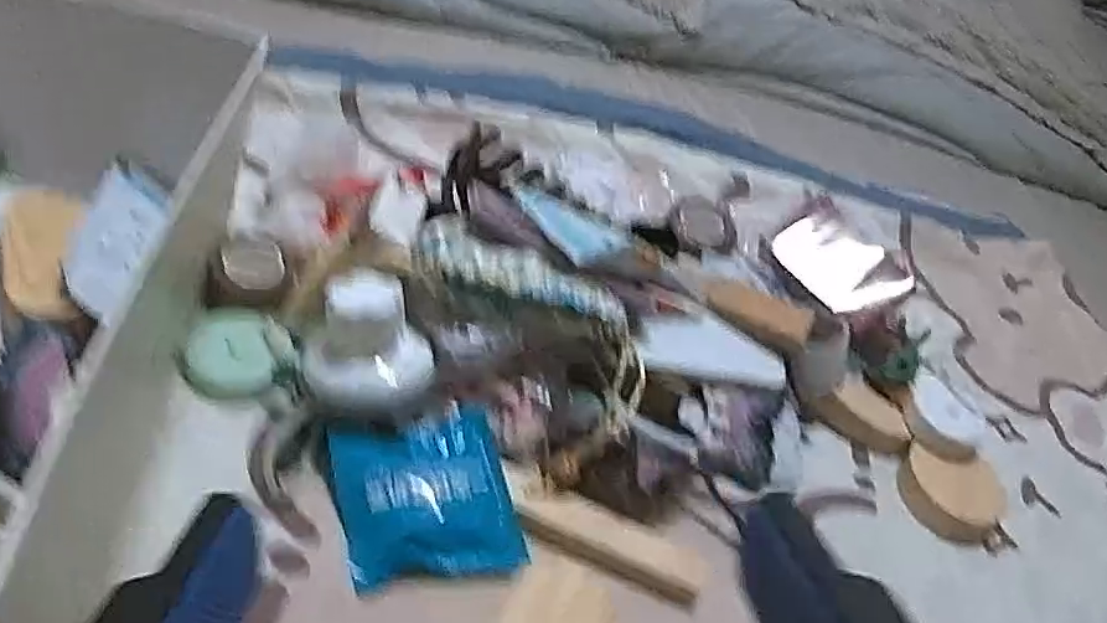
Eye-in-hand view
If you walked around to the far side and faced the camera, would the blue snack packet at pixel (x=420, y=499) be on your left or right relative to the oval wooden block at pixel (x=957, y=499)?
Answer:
right
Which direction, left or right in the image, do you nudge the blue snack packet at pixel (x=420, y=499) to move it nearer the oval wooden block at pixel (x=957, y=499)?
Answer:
right
